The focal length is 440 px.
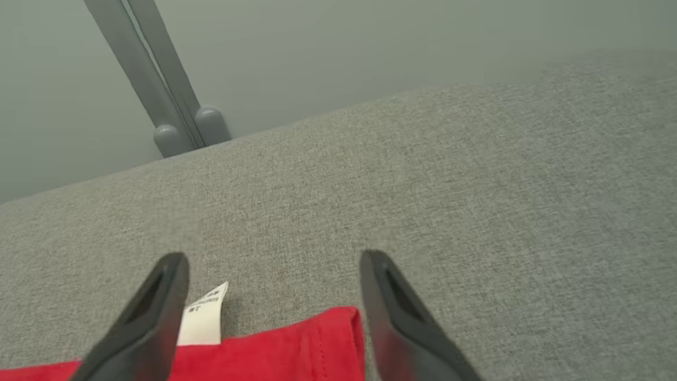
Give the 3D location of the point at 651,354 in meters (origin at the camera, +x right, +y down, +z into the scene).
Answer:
(0.108, 0.057, 0.164)

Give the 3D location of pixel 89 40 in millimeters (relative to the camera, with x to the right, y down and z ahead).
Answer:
(-286, -177, 476)

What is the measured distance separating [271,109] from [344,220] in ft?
1.306

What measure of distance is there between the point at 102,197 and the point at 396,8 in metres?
0.402

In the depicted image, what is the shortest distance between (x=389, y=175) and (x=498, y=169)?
54mm

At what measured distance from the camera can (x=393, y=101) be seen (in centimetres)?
32.2

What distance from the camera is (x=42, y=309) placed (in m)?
0.205

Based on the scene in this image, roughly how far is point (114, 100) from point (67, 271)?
1.215ft

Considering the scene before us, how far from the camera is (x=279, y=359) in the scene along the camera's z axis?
6.54 inches

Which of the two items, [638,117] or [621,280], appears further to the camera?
[638,117]

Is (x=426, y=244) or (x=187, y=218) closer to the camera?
(x=426, y=244)

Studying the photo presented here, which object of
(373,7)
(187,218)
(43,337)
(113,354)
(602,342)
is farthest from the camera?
(373,7)

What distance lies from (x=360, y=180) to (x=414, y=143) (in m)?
0.044

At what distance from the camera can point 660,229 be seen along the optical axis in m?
0.203

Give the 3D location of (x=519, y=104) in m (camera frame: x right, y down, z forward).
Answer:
(0.105, -0.050, 0.285)

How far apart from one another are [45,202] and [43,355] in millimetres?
154

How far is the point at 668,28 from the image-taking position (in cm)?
64.2

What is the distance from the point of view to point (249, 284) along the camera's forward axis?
0.661 ft

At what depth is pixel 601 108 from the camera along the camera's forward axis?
0.272m

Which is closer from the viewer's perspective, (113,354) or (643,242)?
(113,354)

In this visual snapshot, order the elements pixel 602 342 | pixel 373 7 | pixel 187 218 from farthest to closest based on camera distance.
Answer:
pixel 373 7 → pixel 187 218 → pixel 602 342

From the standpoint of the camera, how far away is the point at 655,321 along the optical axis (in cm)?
17.3

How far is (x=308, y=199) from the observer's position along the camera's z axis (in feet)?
0.798
